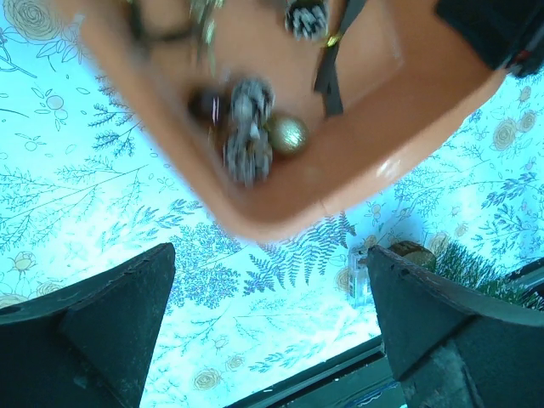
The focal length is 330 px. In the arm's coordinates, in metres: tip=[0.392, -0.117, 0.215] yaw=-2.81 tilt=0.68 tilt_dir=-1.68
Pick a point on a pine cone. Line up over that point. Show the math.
Pine cone: at (307, 16)
Where the gripper would land: (205, 175)
Gap right in the picture ≈ 0.085 m
Gap up in the picture ≈ 0.142 m
Picture right, in the arm's axes = (cos(yaw), sin(yaw)) = (cos(-2.81), sin(-2.81)) = (-0.946, -0.326)
Picture up, in the arm's axes = (-sin(yaw), cos(yaw)) = (0.326, -0.946)
Move = gap right × picture right + gap up × picture up = 0.085 × (-0.946, -0.326) + 0.142 × (0.326, -0.946) = (-0.034, -0.162) m
New position = tip + move = (0.392, -0.117) + (-0.034, -0.162) = (0.358, -0.279) m
Distance to move = √((-0.034)² + (-0.162)²) = 0.166 m
Lined up before moving (within 0.02 m)? 0.166 ≥ 0.02, so no
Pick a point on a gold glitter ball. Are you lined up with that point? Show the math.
Gold glitter ball: at (287, 131)
Where the gripper would land: (205, 175)
Gap right in the picture ≈ 0.069 m
Gap up in the picture ≈ 0.045 m
Picture right, in the arm's axes = (cos(yaw), sin(yaw)) = (cos(-2.81), sin(-2.81)) = (-0.946, -0.326)
Picture up, in the arm's axes = (-sin(yaw), cos(yaw)) = (0.326, -0.946)
Move = gap right × picture right + gap up × picture up = 0.069 × (-0.946, -0.326) + 0.045 × (0.326, -0.946) = (-0.051, -0.065) m
New position = tip + move = (0.392, -0.117) + (-0.051, -0.065) = (0.341, -0.182) m
Distance to move = √((-0.051)² + (-0.065)²) = 0.083 m
Lined up (within 0.02 m)? 0.083 ≥ 0.02, so no
